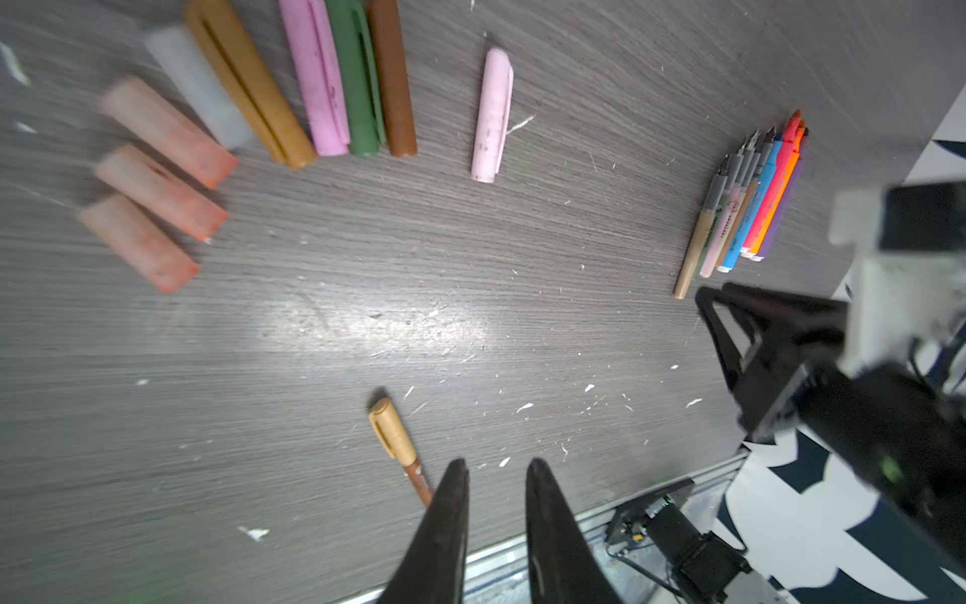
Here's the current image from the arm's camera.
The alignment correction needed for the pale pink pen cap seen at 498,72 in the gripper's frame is 3 mm right and 103 mm up.
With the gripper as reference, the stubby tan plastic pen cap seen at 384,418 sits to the left.
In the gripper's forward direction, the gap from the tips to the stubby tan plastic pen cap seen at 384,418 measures 97 mm.
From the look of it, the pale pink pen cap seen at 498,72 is 168 mm from the camera.
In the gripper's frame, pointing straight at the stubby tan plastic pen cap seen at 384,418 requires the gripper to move down.
